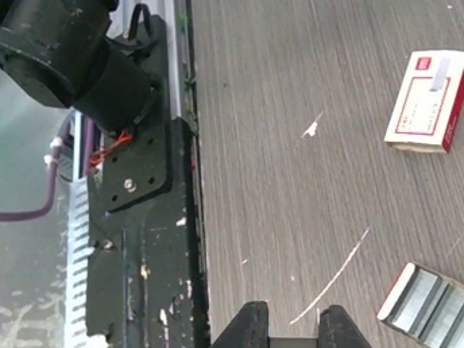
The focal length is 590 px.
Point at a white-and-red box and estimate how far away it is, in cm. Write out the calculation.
Pixel: (435, 84)
Edge pixels: (400, 90), (461, 108)
Size in the image = sqrt((461 - 400)^2 + (108 - 90)^2) = 64 px
Real size: about 4.2 cm
Depth = focal length * real size / size in the image = 590 * 4.2 / 64 = 38.7 cm
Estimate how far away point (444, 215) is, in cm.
35.3
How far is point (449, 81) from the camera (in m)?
0.37
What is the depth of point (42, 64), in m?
0.41
